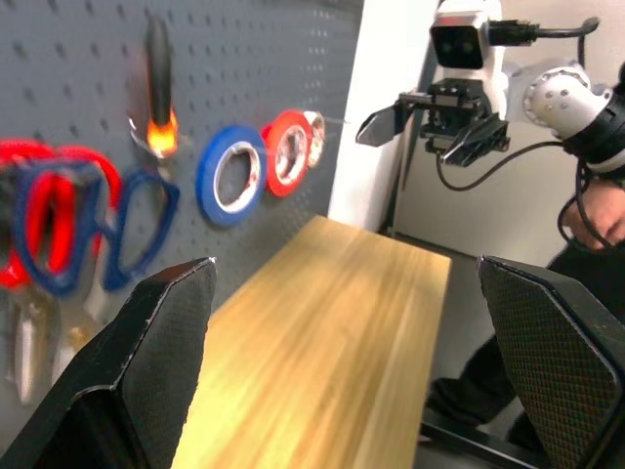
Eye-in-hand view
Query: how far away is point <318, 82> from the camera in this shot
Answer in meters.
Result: It's roughly 0.583m from the lens.
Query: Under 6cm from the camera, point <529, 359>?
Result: No
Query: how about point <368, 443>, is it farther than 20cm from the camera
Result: Yes
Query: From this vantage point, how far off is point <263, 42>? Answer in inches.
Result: I'd estimate 16.4in.
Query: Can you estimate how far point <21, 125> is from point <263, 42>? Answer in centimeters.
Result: ~27.3cm
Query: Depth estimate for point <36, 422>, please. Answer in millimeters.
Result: 56mm.
